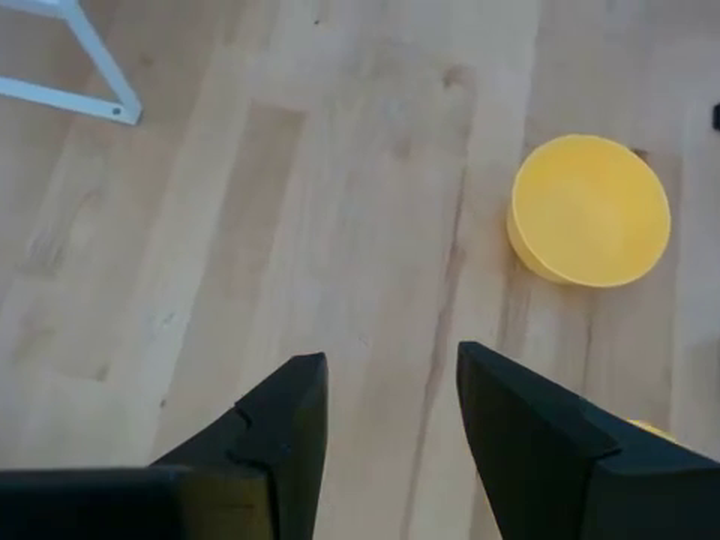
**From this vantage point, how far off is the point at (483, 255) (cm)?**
About 39.5 cm

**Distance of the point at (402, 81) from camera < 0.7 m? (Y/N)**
Y

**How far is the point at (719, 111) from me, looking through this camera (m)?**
About 0.441 m

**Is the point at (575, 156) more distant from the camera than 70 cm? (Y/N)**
N

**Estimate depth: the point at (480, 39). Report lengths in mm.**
About 446 mm

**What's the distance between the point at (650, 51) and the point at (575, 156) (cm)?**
About 16.7 cm

